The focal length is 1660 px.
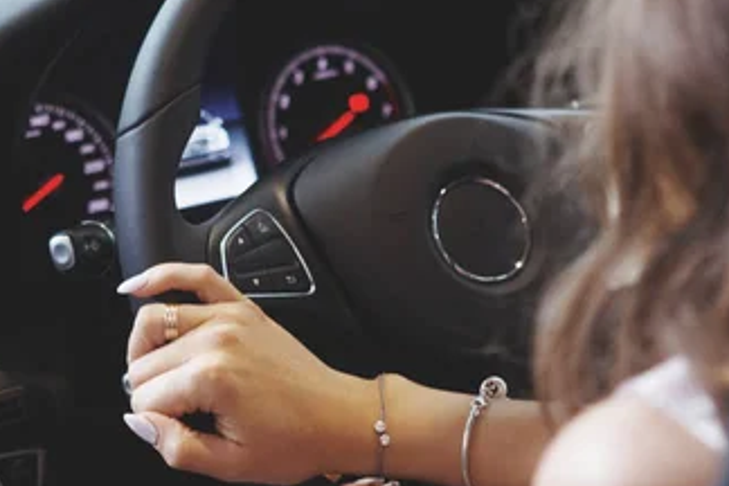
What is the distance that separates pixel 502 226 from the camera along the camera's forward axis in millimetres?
1398

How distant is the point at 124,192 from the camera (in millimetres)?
1207

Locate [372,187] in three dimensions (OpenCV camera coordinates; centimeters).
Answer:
(1, -4, 136)

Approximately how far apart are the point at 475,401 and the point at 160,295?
24cm

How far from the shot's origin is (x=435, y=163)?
138cm

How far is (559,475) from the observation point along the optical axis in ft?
2.26

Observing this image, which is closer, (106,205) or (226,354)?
(226,354)

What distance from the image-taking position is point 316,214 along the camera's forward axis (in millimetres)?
1349

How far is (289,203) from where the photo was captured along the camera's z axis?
4.43ft

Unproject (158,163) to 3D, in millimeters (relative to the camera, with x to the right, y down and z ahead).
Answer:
(-150, -58, 1211)

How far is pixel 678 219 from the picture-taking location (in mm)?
751

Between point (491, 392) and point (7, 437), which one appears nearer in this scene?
point (491, 392)

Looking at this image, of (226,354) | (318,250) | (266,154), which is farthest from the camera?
(266,154)

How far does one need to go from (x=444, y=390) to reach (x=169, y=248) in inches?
10.5

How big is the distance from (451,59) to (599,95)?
36.9 inches

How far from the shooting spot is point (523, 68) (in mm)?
1652

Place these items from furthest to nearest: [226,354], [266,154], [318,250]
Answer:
[266,154] > [318,250] > [226,354]

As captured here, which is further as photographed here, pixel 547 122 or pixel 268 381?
pixel 547 122

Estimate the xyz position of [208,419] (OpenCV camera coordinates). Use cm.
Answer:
(-11, 12, 113)

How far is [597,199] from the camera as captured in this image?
103cm

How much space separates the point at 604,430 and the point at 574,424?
1.0 inches

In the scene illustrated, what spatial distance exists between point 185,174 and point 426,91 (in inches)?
13.8

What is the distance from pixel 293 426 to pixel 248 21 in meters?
0.62
